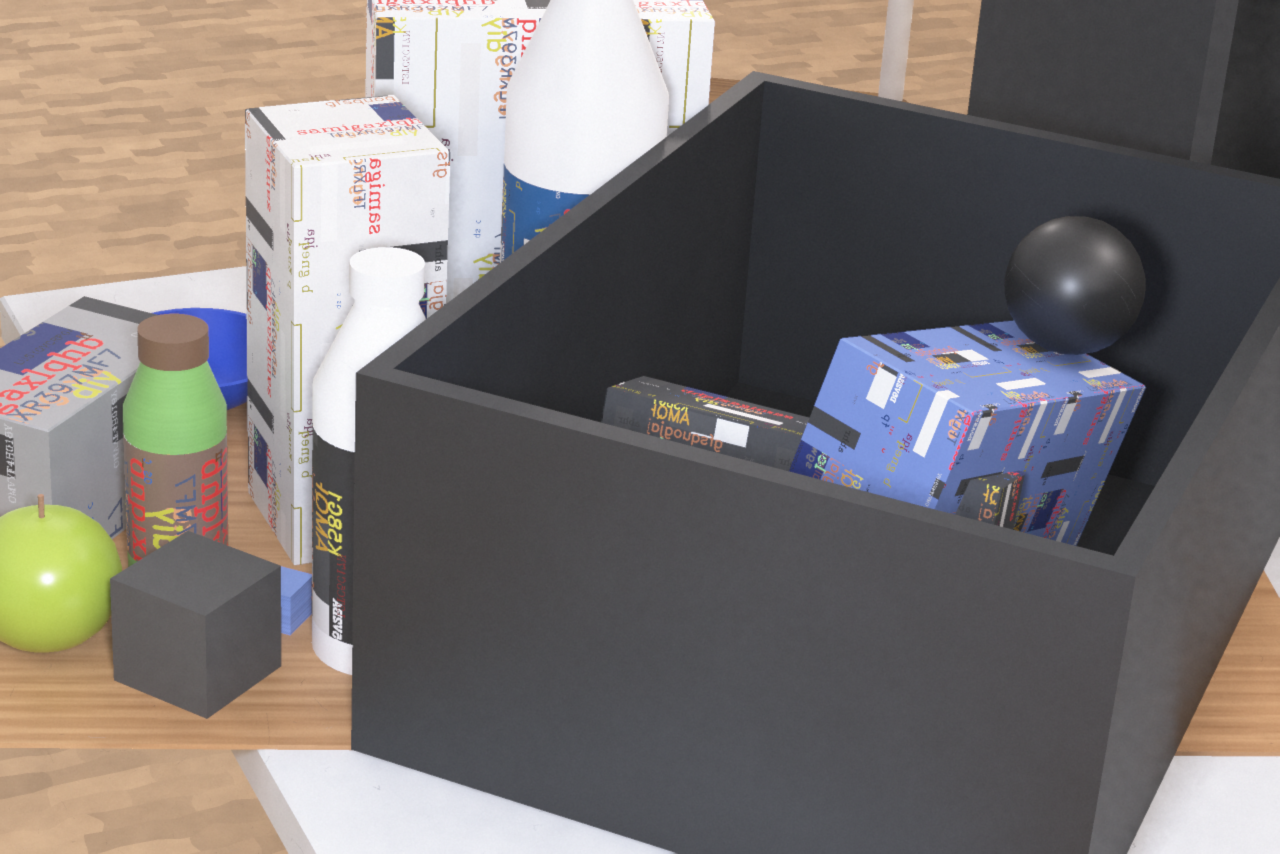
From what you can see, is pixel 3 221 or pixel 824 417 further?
pixel 3 221

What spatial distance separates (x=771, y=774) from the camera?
976 mm

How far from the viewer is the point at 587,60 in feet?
3.893

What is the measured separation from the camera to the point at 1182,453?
963mm

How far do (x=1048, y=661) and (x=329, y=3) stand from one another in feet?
12.566

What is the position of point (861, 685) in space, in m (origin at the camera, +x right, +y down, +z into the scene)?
(0.080, 0.093, 0.943)

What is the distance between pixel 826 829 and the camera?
3.201ft

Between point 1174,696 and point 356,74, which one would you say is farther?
point 356,74

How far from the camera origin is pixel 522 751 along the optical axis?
102.2 cm

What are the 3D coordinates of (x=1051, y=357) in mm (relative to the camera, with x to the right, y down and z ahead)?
(182, -31, 1159)

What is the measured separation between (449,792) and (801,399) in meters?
0.392

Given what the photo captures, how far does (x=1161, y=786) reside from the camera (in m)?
1.075

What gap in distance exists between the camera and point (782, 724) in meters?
0.965

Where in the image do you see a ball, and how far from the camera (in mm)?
(1074, 285), 1132 mm

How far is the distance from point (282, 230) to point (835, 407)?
0.251 meters

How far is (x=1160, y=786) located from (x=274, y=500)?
1.369 ft

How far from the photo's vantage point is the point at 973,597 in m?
0.909

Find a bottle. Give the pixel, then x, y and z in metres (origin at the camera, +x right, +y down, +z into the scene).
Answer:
(174, 438), at (-0.199, 0.005, 1.116)

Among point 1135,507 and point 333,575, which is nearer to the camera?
point 333,575
